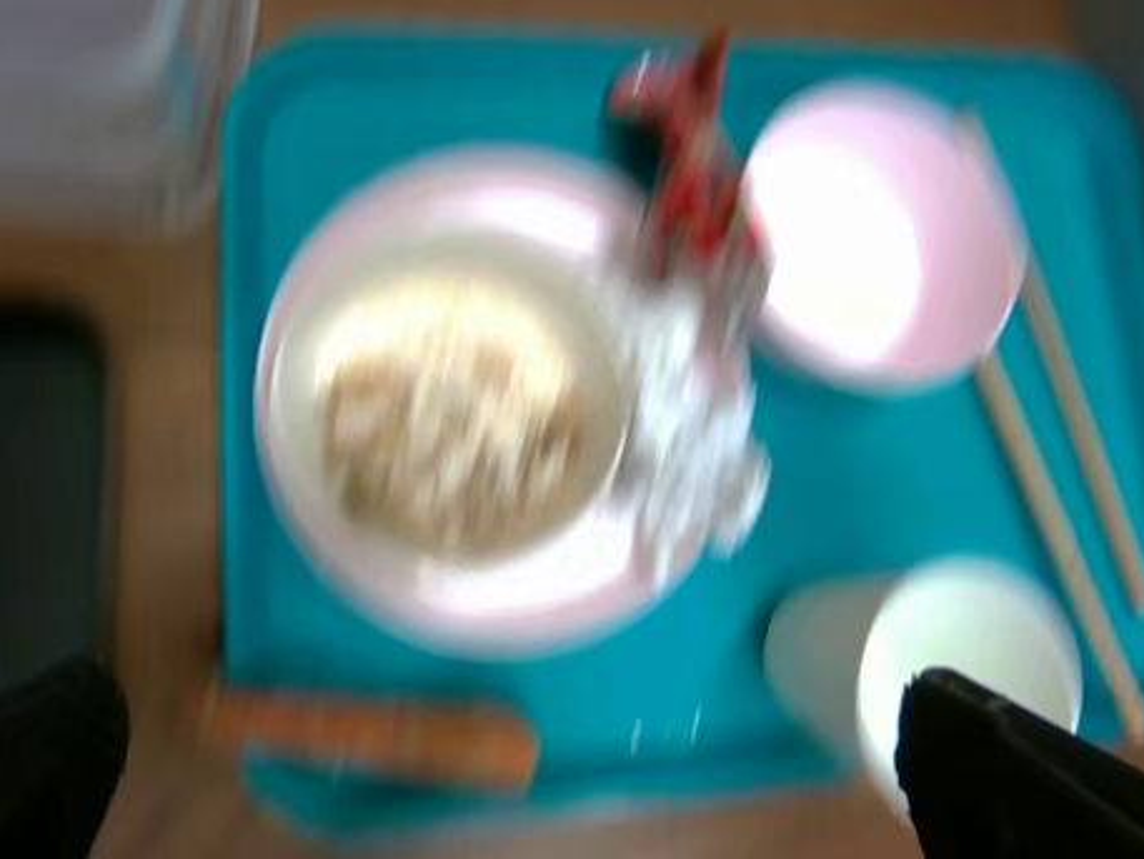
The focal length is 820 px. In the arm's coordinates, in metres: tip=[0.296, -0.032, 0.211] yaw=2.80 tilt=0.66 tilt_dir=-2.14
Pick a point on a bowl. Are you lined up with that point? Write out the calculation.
Bowl: pixel (882, 204)
Where the gripper would land, going straight down: (414, 605)
Gap right in the image ≈ 0.196 m
Gap up in the image ≈ 0.168 m
Image right, in the arm's axes = (cos(yaw), sin(yaw)) = (cos(2.80), sin(2.80)) = (-0.942, 0.335)
Image up, in the arm's axes = (-sin(yaw), cos(yaw)) = (-0.335, -0.942)
Move = gap right × image right + gap up × image up = 0.196 × (-0.942, 0.335) + 0.168 × (-0.335, -0.942) = (-0.241, -0.093) m
Goal = tip + move = (0.296, -0.032) + (-0.241, -0.093) = (0.055, -0.125) m
Length of the move = √((-0.241)² + (-0.093)²) = 0.258 m
Lined up (within 0.02 m)? 0.258 ≥ 0.02, so no
